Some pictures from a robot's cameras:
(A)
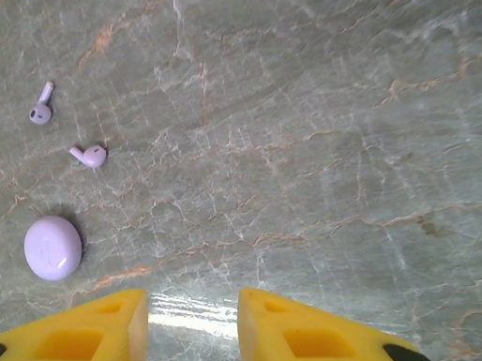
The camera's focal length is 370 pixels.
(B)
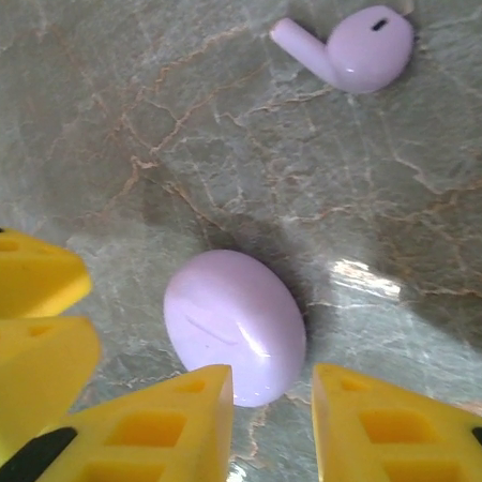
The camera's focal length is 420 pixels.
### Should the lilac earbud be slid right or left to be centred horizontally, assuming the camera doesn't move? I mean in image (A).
Right.

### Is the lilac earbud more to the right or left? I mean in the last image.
Right.

